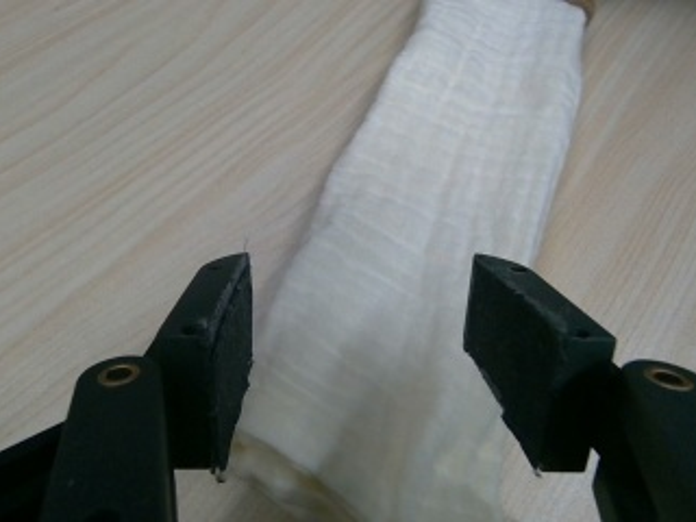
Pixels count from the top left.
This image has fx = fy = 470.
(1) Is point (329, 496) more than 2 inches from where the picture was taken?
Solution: yes
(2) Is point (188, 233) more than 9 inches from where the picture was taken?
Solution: no
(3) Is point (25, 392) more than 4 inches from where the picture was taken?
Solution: yes
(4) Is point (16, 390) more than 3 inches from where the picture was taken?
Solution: yes
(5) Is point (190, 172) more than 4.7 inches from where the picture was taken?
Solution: yes
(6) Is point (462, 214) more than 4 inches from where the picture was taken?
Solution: yes
